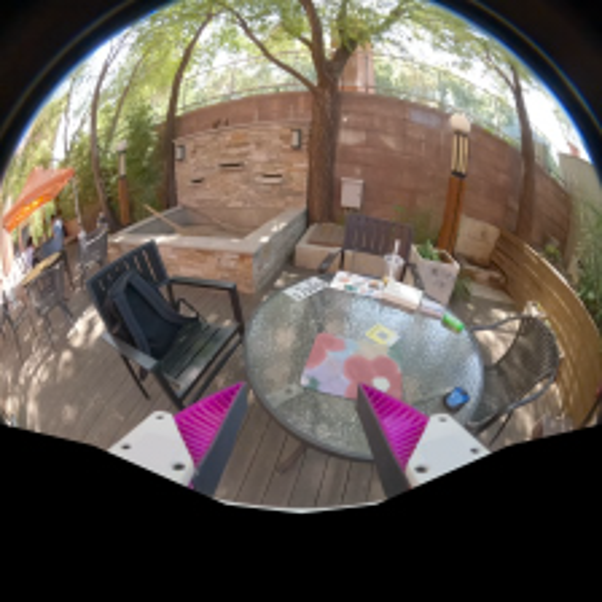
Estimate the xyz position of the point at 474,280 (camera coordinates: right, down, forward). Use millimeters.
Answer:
(2434, -273, 2638)

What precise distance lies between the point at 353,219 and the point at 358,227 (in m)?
0.066

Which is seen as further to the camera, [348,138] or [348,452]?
[348,138]

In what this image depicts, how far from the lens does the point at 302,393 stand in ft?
1.718

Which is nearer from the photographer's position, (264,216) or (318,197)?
(318,197)

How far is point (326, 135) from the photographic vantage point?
103.35 inches

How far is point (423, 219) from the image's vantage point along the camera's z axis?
3146mm

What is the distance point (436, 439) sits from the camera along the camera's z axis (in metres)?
0.077

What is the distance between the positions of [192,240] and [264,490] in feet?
7.382

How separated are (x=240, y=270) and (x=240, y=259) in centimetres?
11.0

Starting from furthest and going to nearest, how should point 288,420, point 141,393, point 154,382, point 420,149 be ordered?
point 420,149
point 154,382
point 141,393
point 288,420

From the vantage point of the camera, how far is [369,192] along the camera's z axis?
3173 mm

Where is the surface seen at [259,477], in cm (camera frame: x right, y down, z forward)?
(-20.5, 86.2, 88.8)

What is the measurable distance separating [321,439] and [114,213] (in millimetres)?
4998

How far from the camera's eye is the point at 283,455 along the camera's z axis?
0.994 metres

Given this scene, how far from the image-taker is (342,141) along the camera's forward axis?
2831 mm

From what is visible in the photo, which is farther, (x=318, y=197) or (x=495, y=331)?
(x=318, y=197)

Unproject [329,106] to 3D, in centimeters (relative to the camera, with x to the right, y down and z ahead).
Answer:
(37.5, -261.6, 232.5)

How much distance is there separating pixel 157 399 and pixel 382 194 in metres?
3.657

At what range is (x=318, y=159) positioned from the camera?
2.825 m

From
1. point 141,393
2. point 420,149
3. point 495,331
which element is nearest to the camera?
point 141,393

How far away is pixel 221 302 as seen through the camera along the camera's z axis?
210.6 centimetres

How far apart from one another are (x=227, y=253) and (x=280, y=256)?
0.758 meters
